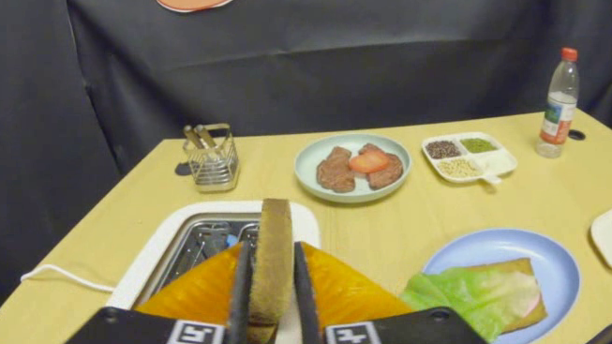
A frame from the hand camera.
> Does this frame include the white toaster? Format: JSON
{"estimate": true}
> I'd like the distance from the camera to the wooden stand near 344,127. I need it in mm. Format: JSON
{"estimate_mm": null}
> Check whether the camera can see a wooden table. Format: JSON
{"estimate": true}
> For this image, determine the depth of the surface at 519,241. I need it in mm. Format: JSON
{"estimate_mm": 298}
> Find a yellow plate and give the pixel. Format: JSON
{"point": null}
> Say the depth of the surface at 483,82. I need it in mm. Format: JSON
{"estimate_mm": 722}
